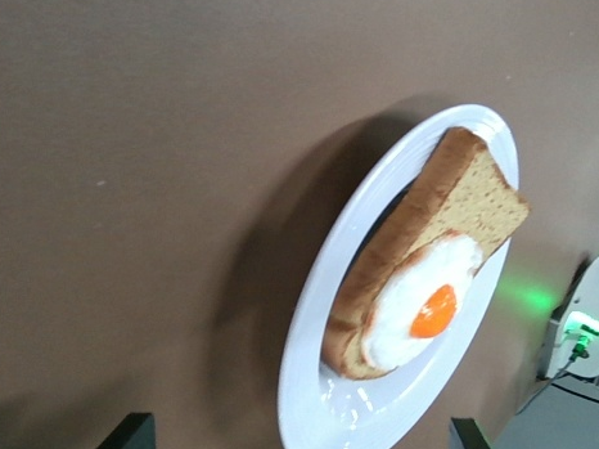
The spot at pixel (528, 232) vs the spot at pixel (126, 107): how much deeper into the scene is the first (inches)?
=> 12.9 inches
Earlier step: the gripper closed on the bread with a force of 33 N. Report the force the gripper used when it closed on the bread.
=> The gripper closed on the bread with a force of 33 N.
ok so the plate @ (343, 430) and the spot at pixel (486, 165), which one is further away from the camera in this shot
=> the plate @ (343, 430)
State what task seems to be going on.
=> putting together egg on toast
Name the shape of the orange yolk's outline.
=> roughly oval
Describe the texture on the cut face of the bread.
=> speckled with small pores
